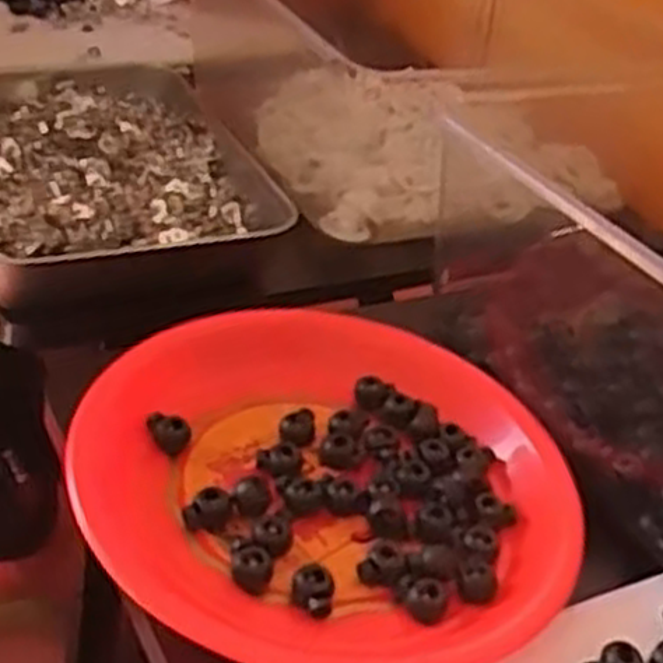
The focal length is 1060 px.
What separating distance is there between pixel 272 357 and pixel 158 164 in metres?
0.202

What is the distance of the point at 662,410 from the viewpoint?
54.4 cm

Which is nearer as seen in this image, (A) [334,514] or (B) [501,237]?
(A) [334,514]

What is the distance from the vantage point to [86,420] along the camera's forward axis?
1.644ft

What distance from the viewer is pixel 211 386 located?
1.807 ft

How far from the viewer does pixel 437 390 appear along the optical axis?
568 millimetres

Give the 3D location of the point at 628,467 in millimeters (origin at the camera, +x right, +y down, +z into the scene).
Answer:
(143, 65, 522)

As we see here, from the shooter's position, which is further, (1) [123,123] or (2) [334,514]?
(1) [123,123]

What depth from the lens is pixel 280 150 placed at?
0.730 meters

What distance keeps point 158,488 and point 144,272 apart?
0.142 meters

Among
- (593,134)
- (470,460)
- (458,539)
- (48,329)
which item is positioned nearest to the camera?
(458,539)

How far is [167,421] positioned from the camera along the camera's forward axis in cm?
51.2

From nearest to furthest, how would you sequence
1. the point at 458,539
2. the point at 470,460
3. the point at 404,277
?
the point at 458,539 → the point at 470,460 → the point at 404,277

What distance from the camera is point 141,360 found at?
0.534 m

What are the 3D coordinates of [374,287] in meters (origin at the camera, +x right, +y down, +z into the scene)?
(0.028, -0.029, 0.685)

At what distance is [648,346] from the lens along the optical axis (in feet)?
1.872

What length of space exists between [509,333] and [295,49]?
43.0cm

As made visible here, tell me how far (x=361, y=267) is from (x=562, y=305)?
0.438 feet

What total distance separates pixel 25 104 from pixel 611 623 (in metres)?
0.520

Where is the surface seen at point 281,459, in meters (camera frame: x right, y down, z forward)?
(-0.024, 0.060, 0.509)

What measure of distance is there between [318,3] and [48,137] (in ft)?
1.272

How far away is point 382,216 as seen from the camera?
69.6cm
